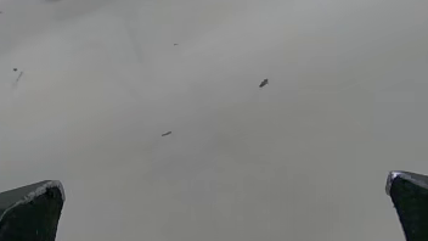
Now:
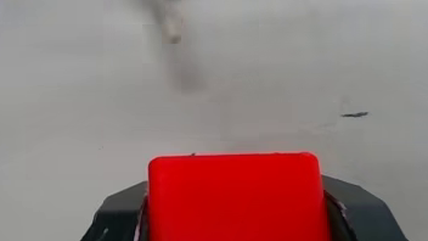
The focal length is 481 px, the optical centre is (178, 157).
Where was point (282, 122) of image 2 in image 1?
[133, 147]
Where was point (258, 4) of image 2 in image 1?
[108, 95]
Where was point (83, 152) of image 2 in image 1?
hidden
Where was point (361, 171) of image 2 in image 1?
[172, 156]
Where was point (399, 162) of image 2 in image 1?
[188, 148]
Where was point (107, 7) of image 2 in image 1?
[27, 118]
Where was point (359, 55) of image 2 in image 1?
[163, 107]
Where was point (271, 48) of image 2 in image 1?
[120, 115]
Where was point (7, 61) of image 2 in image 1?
out of view
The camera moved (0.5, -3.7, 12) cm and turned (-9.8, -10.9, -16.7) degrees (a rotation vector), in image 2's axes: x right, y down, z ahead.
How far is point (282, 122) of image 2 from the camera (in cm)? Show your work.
Same point in image 1: (133, 147)
Lens distortion: small
With the camera's turn undone = (133, 147) rotated by (9.8, 10.9, 16.7) degrees = (241, 65)
Parallax in y = 65 − 122 = -57 px
Pixels from centre = 65 − 157 = -92 px
Depth = (focal length × move down − pixels from centre × move ahead) ÷ parallax = (481 × (-3.7) − (-92) × 12) ÷ (-57) = (-1779.7 − (-1104)) ÷ (-57) = -675.7 ÷ (-57) = 11.9 cm
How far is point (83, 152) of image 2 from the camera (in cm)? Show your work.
Same point in image 1: hidden, so can't triangulate
Depth ≈ 12.1 cm
